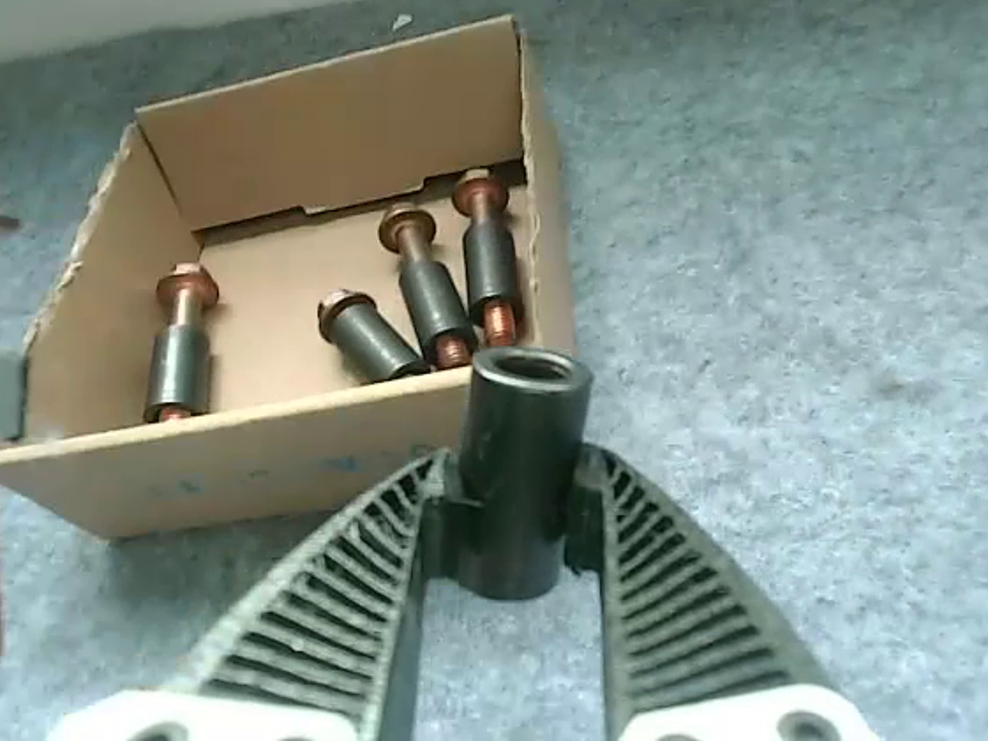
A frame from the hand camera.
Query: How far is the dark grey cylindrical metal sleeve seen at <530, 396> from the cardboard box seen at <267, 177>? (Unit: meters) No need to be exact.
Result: around 0.24 meters
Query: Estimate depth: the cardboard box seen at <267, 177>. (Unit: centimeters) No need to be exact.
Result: around 31 centimeters
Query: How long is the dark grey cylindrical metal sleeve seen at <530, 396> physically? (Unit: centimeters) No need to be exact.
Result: around 4 centimeters
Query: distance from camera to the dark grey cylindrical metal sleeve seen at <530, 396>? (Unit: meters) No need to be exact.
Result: around 0.11 meters
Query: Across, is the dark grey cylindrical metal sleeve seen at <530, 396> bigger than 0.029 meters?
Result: no
